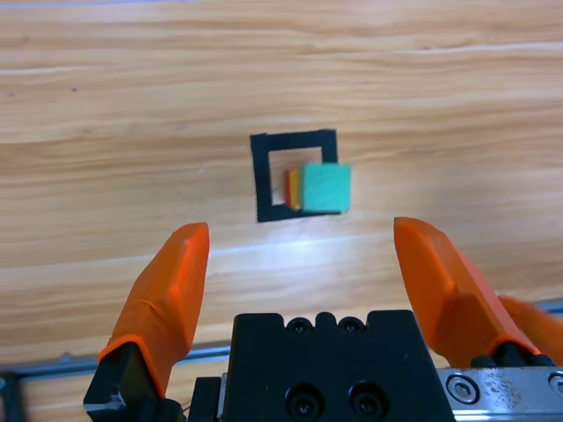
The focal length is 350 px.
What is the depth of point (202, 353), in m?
0.410
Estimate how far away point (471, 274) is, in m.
0.100
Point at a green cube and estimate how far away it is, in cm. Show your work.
Pixel: (325, 180)
Edges: (301, 187), (350, 187)
Size in the image = 350 − 301 = 49 px
Real size ≈ 4.3 cm
Distance from the camera = focal length × real size / size in the image = 350 × 4.3 / 49 = 30.7 cm
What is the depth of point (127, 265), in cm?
40.2
